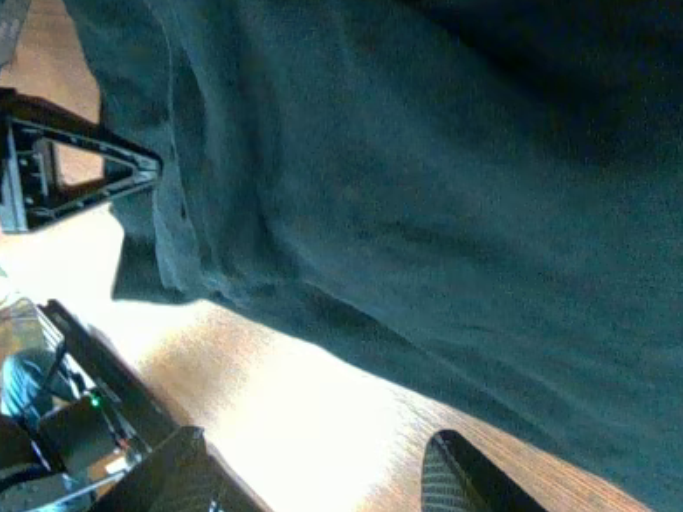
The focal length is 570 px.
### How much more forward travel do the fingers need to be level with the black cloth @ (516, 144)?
7.9 cm

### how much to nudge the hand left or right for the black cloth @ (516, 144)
right by 5.4 cm

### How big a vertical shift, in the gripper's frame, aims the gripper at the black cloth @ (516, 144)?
up by 3.3 cm

